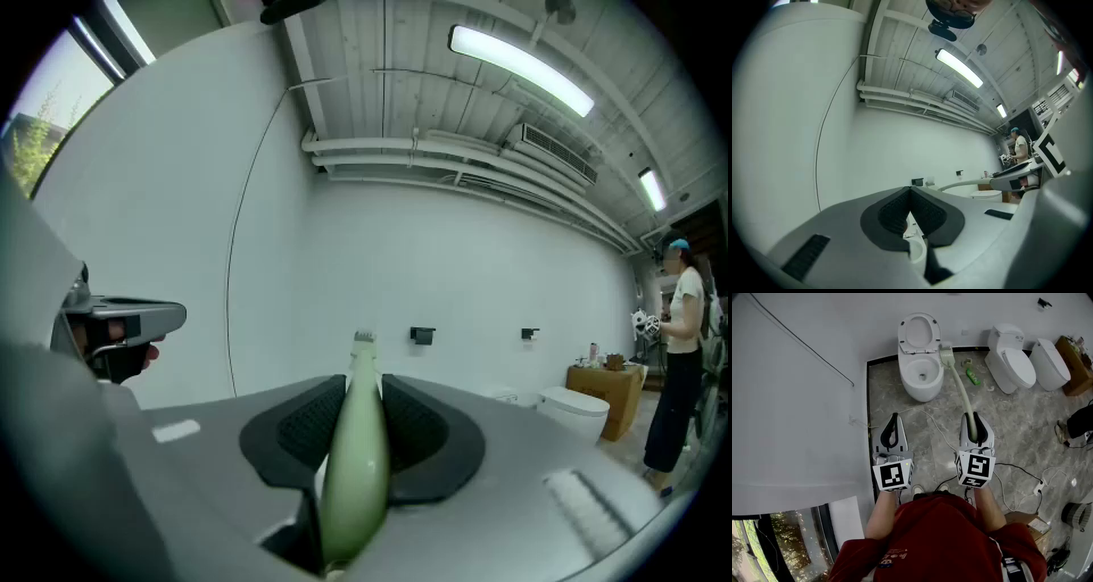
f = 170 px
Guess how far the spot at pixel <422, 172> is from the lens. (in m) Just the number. 1.65
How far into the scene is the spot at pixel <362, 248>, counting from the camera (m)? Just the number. 1.48
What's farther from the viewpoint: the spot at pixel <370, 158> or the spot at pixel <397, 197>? spot at pixel <397, 197>
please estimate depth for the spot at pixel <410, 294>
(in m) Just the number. 1.38
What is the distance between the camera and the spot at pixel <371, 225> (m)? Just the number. 1.52
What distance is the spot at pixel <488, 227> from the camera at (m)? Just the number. 1.48
